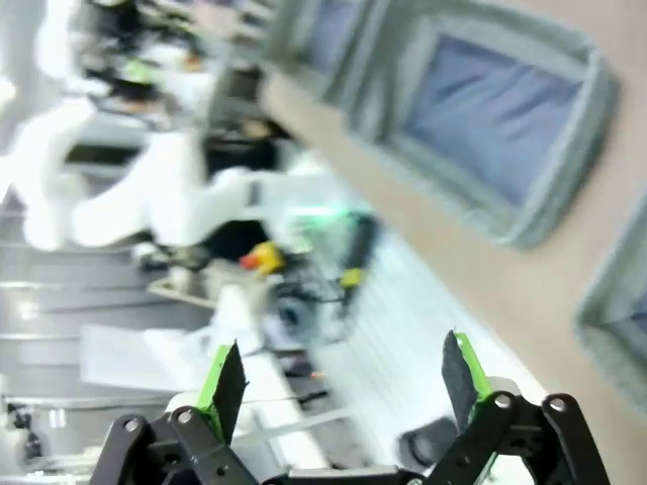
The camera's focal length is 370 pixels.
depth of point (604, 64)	21.2cm
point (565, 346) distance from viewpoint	30.9cm
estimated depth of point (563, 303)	31.5cm
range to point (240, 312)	110.3cm
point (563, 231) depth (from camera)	31.7cm
